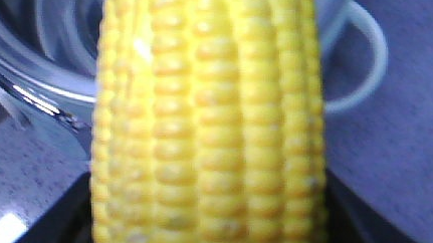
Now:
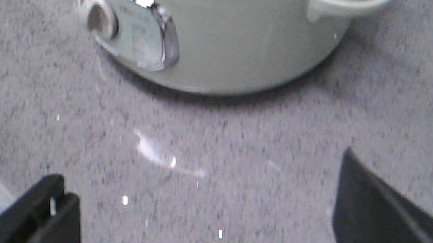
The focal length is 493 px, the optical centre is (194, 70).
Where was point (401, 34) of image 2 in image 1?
[397, 51]
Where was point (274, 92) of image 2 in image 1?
hidden
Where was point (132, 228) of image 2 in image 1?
out of view
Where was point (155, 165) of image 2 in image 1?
out of view
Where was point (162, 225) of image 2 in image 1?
out of view
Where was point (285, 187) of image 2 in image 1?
out of view
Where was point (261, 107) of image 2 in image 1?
hidden
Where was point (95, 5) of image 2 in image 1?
out of view
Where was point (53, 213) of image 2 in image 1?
on the gripper
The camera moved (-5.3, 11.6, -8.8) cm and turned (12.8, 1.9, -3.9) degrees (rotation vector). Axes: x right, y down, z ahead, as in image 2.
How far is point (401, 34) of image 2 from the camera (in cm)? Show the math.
Match in image 1: (397, 51)
Lens distortion: small
Without the rotation = (397, 51) rotated by (-12.8, -1.9, 3.9) degrees = (379, 175)
Disparity in y = 175 − 34 = 141 px
Pixels from centre = 175 − 70 = 105 px
Depth = (focal length × move down − pixels from centre × move ahead) / disparity = (493 × 11.6 − 105 × (-8.8)) / 141 = (5718.8 − (-924)) / 141 = 6642.8 / 141 = 47.1 cm
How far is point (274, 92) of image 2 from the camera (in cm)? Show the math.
Match in image 1: hidden, so can't triangulate
Depth ≈ 42.7 cm
